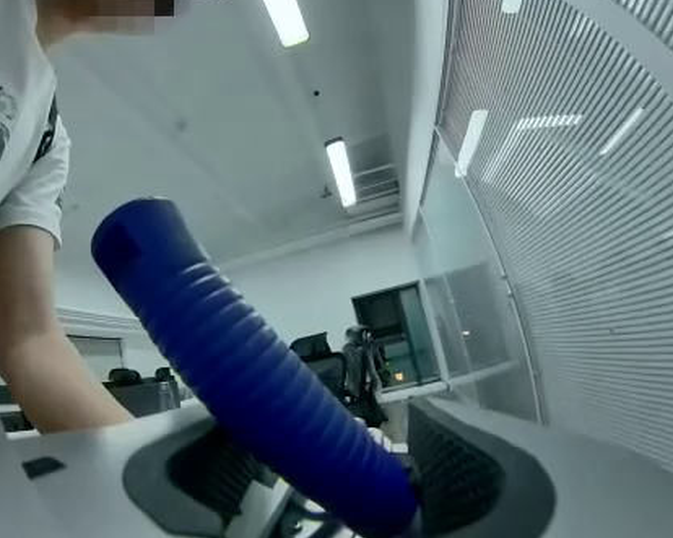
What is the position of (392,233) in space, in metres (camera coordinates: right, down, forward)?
(1.008, -0.644, 4.308)

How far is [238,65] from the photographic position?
196.2 centimetres

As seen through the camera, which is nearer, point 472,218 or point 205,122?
point 472,218

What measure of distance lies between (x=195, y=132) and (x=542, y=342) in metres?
3.738

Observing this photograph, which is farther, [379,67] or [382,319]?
[382,319]

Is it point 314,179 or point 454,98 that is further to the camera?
point 314,179

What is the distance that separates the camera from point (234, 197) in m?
3.702

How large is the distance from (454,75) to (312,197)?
10.649ft

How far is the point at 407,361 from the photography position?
4075mm

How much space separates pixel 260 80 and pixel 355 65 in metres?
1.058

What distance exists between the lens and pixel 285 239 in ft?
14.914

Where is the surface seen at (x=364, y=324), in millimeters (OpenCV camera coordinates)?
(515, 993, 4299)

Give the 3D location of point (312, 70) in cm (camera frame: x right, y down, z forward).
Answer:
(-24.2, -218.9, 226.4)

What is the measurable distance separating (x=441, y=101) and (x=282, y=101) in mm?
1878

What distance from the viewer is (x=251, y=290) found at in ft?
15.157

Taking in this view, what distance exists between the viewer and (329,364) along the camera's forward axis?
5.197 feet

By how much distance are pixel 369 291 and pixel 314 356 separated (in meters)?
2.637

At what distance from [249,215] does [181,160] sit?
1614 millimetres

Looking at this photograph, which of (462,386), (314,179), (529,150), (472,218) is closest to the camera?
(529,150)

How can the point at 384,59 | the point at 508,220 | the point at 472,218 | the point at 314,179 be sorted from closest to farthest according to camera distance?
the point at 508,220 → the point at 472,218 → the point at 384,59 → the point at 314,179

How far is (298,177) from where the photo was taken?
12.189 feet

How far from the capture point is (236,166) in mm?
3174

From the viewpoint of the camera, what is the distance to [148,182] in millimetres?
2839
